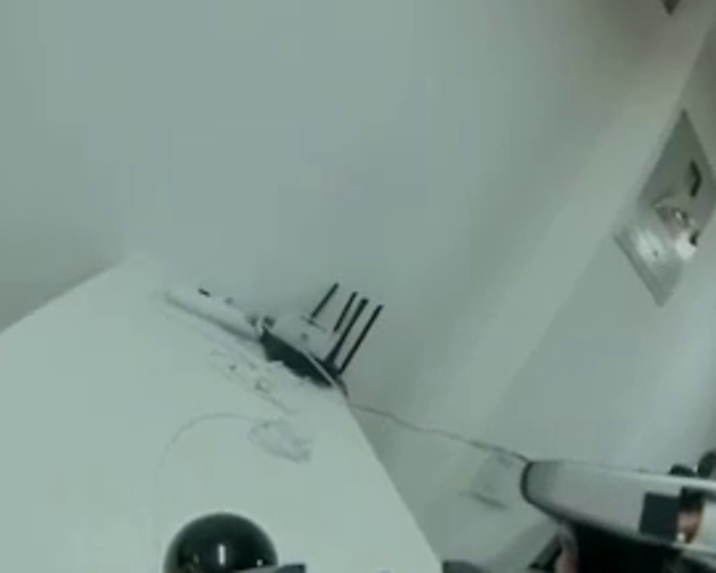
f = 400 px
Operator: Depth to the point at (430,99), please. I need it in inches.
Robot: 42.6 in.
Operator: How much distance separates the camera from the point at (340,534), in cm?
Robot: 38.9 cm.
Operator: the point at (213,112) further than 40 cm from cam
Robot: Yes.
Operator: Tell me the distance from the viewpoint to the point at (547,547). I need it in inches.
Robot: 57.8 in.
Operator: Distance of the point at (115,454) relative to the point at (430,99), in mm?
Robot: 1103 mm.
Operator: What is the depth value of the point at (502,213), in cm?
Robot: 123.6 cm.
